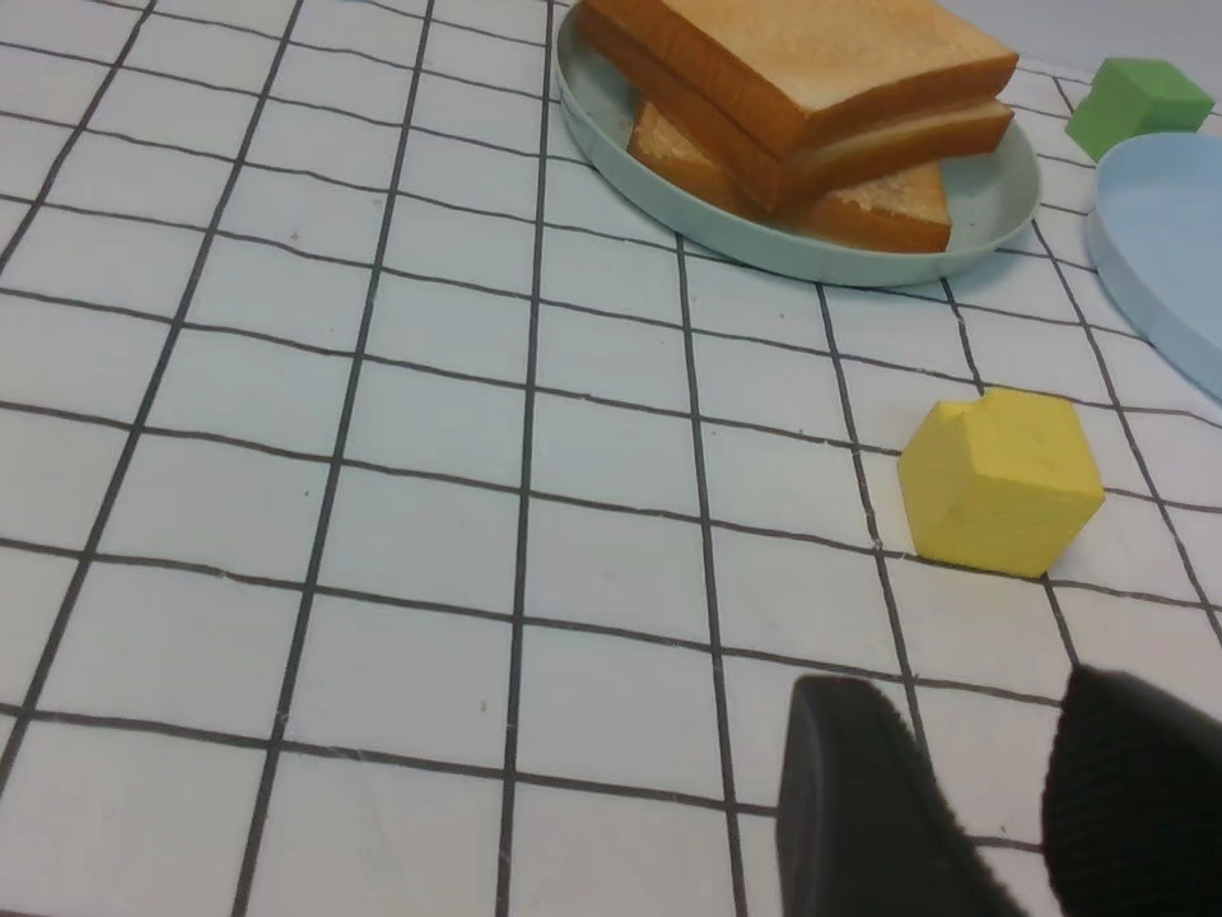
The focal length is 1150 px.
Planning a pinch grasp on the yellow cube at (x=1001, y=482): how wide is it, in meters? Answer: Around 0.054 meters, I'd say.
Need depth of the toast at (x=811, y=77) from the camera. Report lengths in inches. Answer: Its depth is about 14.1 inches.
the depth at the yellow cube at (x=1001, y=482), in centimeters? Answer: It's about 28.1 centimeters away.
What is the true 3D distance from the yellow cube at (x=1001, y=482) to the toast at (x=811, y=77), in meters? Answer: Around 0.150 meters, point to point.
